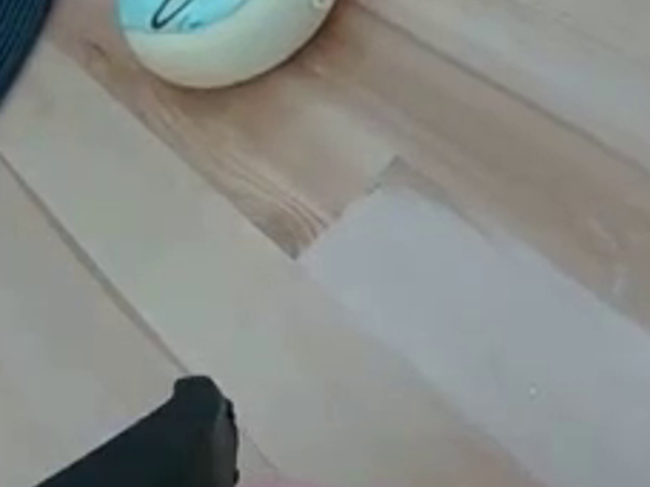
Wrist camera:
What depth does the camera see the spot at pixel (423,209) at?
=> 25.9 cm
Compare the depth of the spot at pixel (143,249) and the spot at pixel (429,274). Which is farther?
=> The spot at pixel (143,249)
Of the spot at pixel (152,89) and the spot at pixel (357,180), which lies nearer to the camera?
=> The spot at pixel (357,180)
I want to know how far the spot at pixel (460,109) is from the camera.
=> 27.1 cm
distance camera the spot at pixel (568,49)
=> 26.5 cm
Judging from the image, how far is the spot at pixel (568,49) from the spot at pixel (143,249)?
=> 14.3 cm
